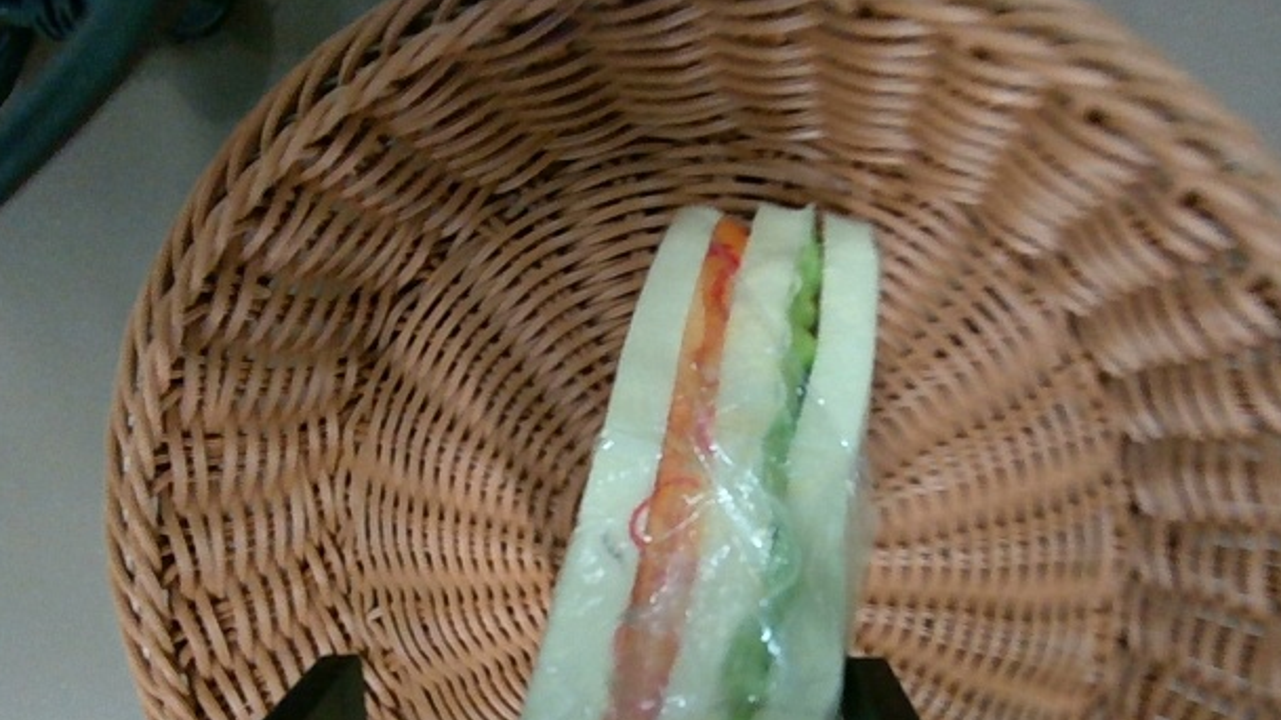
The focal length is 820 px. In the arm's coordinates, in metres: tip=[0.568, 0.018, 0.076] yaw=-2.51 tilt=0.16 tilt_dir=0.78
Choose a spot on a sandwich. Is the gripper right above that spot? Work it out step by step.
Sandwich: at (699, 588)
Spot straight below the gripper: (612, 668)
Error right in the picture ≈ 0.020 m
Error up in the picture ≈ 0.024 m
Picture right, in the arm's axes = (cos(yaw), sin(yaw)) = (cos(-2.51), sin(-2.51)) = (-0.807, -0.590)
Picture up, in the arm's axes = (-sin(yaw), cos(yaw)) = (0.590, -0.807)
Move = error right × picture right + error up × picture up = 0.020 × (-0.807, -0.590) + 0.024 × (0.590, -0.807) = (-0.002, -0.031) m
New position = tip + move = (0.568, 0.018) + (-0.002, -0.031) = (0.566, -0.013) m
Length of the move = √((-0.002)² + (-0.031)²) = 0.031 m
Lined up (within 0.02 m)? 0.031 ≥ 0.02, so no
